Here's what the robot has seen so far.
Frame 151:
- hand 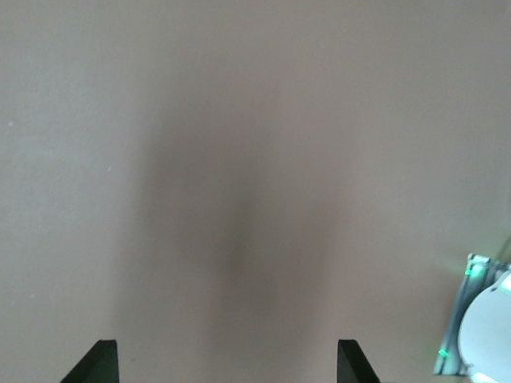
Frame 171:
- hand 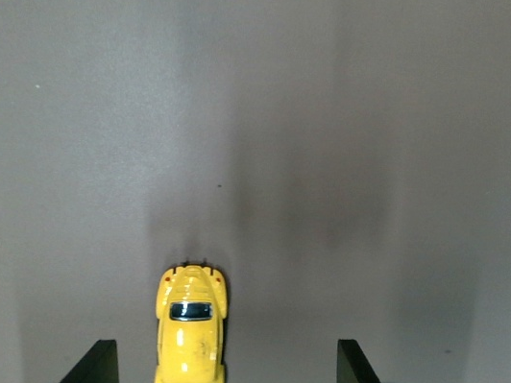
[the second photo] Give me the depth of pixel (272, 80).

about 23.9 cm

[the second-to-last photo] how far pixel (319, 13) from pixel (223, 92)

about 14.9 cm

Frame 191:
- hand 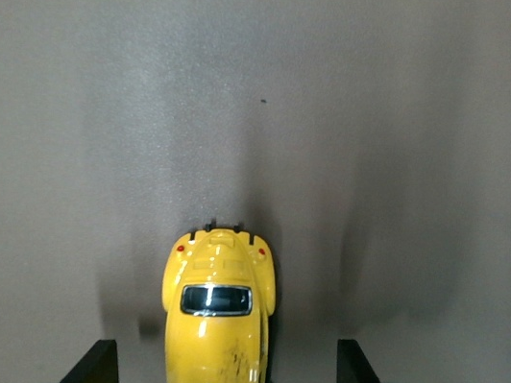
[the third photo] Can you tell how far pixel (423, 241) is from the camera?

about 16.4 cm

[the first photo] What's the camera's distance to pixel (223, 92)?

about 40.4 cm

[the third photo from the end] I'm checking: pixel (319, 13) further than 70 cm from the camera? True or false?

false

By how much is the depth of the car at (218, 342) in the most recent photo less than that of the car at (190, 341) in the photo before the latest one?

9.3 cm

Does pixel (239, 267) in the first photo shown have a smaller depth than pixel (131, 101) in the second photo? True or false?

false

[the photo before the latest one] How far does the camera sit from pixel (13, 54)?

about 21.9 cm

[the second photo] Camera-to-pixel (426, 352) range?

about 28.5 cm

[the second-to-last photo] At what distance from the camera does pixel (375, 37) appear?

about 24.3 cm

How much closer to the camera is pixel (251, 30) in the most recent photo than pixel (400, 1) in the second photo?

9.1 cm

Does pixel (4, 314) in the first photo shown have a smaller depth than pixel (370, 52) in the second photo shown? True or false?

false

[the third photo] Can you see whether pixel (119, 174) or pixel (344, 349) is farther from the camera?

pixel (119, 174)

